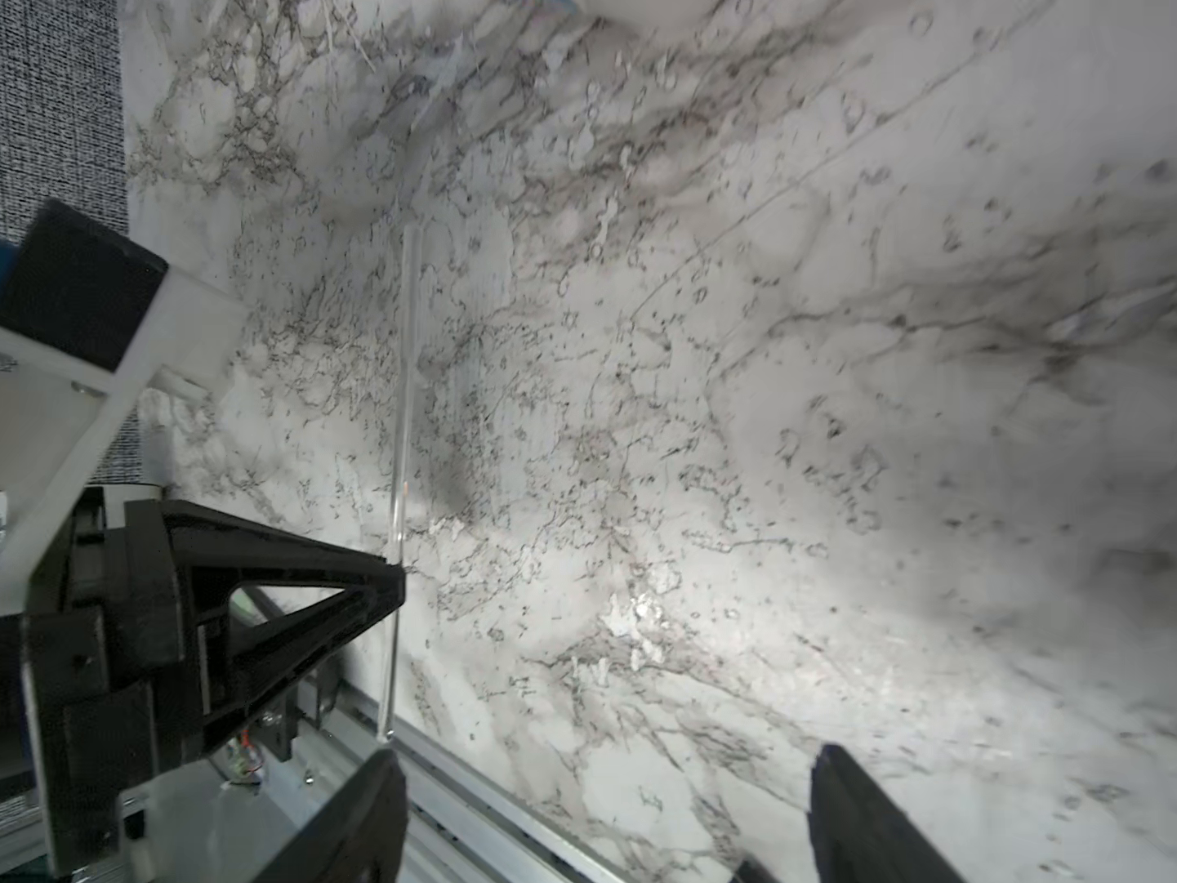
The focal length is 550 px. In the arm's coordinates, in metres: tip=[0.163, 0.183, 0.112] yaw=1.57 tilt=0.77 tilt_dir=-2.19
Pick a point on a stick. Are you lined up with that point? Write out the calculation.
Stick: pixel (407, 383)
Going straight down, the gripper lands at: (788, 626)
Offset right in the image: about -0.190 m
Offset up in the image: about 0.082 m
Image right, in the arm's axes = (cos(yaw), sin(yaw)) = (cos(1.57), sin(1.57)) = (0.001, 1.000)
Image up, in the arm's axes = (-sin(yaw), cos(yaw)) = (-1.000, 0.001)
Move = offset right * image right + offset up * image up = -0.190 * (0.001, 1.000) + 0.082 * (-1.000, 0.001) = (-0.082, -0.190) m
New position = tip + move = (0.163, 0.183) + (-0.082, -0.190) = (0.081, -0.007) m
Length of the move = sqrt((-0.082)^2 + (-0.190)^2) = 0.207 m
Lined up (within 0.02 m)? 0.207 >= 0.02, so no
